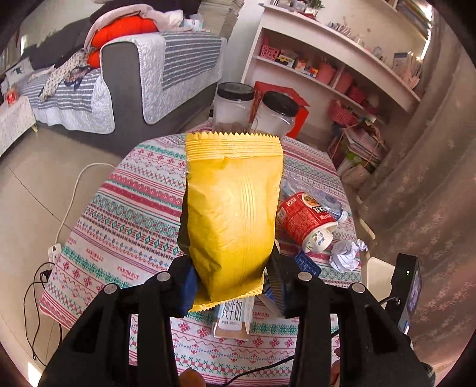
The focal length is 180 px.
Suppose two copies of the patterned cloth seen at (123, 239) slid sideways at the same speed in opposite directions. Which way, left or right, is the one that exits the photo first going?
left
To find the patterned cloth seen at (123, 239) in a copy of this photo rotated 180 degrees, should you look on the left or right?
right
